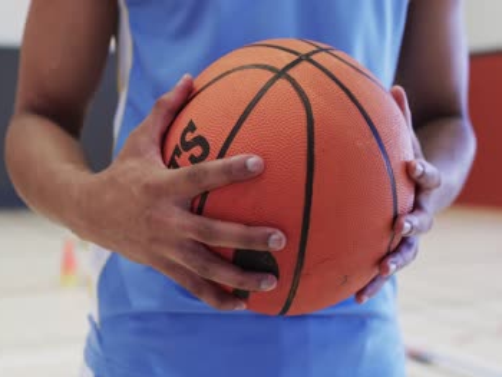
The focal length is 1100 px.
| estimated width of the orange basketball at (301,162) | 0.240m. |
| the orange basketball at (301,162) camera depth | 0.968m. |
